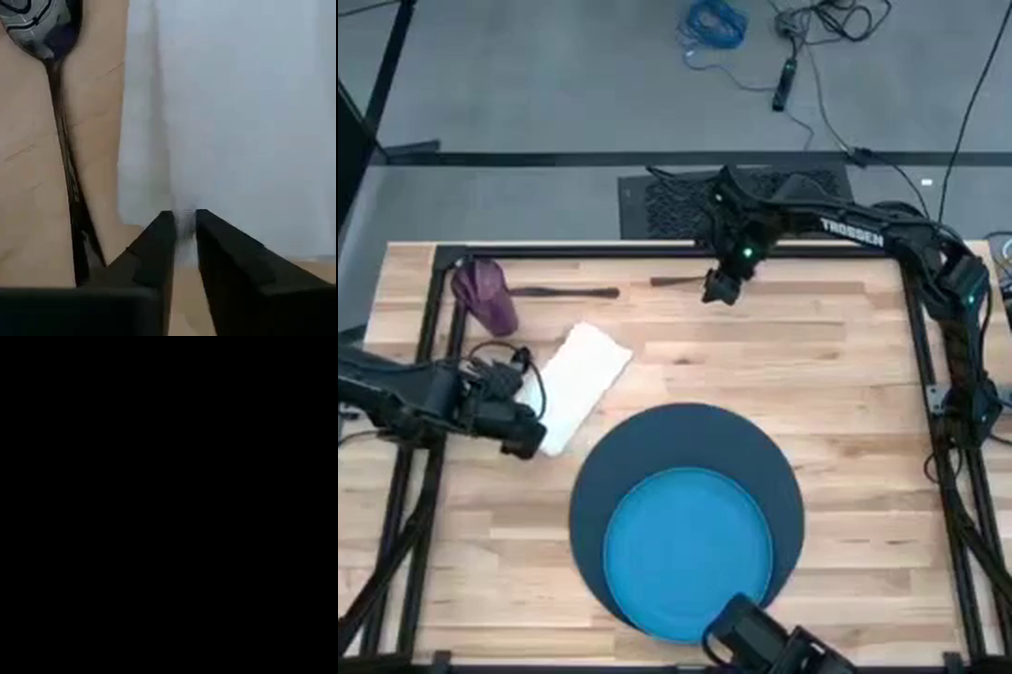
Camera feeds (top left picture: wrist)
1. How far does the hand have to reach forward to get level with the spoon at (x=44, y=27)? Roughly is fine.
5 centimetres
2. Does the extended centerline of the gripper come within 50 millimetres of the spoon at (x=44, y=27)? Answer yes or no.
No
